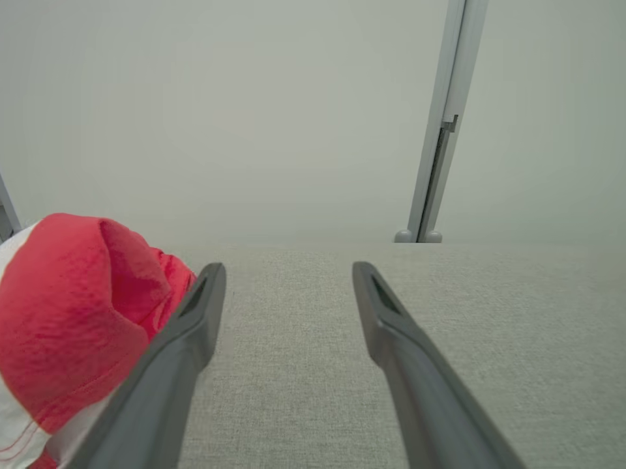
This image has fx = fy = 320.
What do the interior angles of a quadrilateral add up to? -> They add up to 360 degrees.
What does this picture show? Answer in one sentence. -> Two grey gripper fingers reach over a plain grey surface, with a bunched red and white fabric item on the left and a pale panel with a metal post behind.
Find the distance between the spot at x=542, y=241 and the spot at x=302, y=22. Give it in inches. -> approx. 28.9 in
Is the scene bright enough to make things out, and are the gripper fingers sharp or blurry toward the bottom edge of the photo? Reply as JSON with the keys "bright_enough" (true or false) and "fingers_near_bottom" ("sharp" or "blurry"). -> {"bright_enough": true, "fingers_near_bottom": "blurry"}
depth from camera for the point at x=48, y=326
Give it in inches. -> approx. 5.4 in
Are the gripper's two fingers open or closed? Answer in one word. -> Open
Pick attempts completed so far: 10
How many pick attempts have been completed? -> 10 pick attempts
